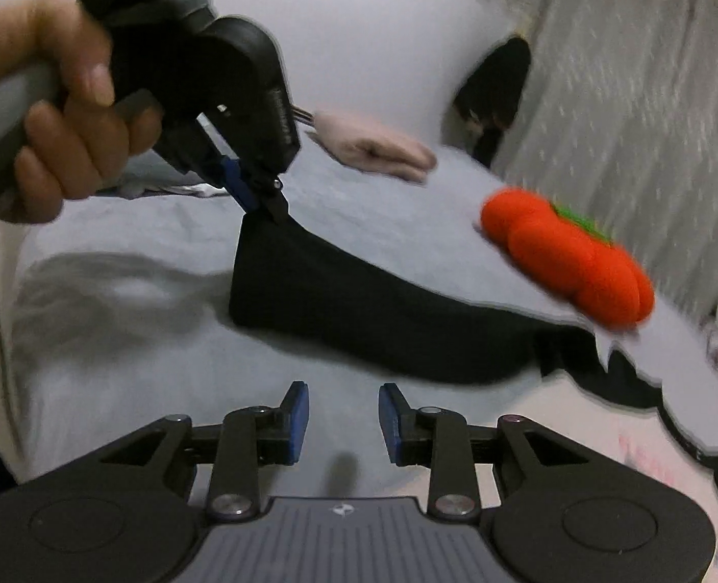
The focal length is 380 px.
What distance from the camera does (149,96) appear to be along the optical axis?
0.15 metres

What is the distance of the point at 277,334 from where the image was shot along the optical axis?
23.6cm

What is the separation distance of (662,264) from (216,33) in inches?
104.70

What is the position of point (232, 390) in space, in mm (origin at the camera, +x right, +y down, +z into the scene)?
(-65, 51, 185)

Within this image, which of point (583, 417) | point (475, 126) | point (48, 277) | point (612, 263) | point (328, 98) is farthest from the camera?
point (475, 126)

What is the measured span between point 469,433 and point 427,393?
15.0 cm

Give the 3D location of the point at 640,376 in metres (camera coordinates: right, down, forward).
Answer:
(0.340, 0.098, 0.358)

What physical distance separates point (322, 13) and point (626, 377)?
6.608ft

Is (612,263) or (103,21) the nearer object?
(103,21)

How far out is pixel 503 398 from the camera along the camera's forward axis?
257mm

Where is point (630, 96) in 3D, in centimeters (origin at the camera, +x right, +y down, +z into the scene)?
(184.9, -132.4, 182.6)

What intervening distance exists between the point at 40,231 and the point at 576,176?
9.067 feet

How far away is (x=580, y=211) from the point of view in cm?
224.6

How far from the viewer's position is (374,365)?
0.24 meters

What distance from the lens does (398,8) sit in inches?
70.32

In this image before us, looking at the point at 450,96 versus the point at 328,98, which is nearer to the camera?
the point at 328,98

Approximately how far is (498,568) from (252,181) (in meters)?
0.22

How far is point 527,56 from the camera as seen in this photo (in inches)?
87.65

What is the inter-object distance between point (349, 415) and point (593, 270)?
0.48 metres

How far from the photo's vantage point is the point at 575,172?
2228 mm

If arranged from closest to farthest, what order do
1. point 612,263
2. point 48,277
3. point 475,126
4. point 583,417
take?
1. point 48,277
2. point 583,417
3. point 612,263
4. point 475,126

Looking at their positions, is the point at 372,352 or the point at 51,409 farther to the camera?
the point at 372,352

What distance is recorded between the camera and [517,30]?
2.30 m
